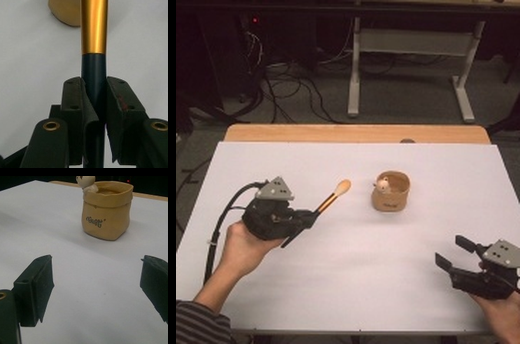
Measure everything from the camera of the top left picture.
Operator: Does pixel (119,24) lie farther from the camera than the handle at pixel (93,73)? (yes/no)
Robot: Yes
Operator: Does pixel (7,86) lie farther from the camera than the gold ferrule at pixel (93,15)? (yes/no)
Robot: Yes
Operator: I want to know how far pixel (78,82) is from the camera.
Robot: I'd say 9.1 centimeters.
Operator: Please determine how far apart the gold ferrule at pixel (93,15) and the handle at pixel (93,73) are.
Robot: Best guess: 2.5 centimeters.
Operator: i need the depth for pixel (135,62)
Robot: 27.0 centimeters from the camera.
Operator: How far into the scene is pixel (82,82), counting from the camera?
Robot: 9.1 centimeters from the camera.
